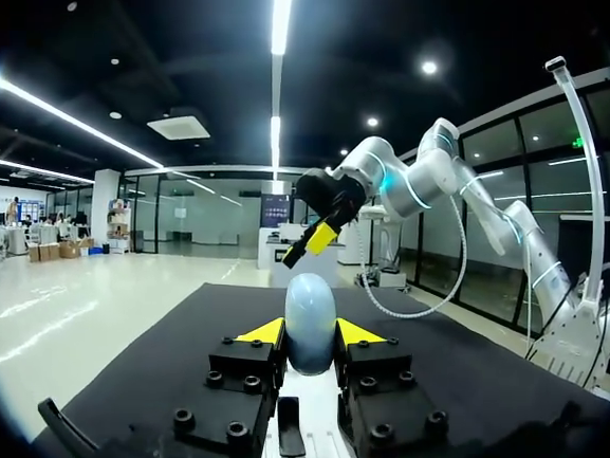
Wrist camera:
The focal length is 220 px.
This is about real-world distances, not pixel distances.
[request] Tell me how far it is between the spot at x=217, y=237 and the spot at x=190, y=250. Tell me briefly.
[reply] Somewhere around 0.7 metres.
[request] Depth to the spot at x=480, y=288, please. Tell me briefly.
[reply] Estimated at 2.0 metres.
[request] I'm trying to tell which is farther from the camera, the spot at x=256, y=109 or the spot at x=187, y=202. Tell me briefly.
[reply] the spot at x=187, y=202
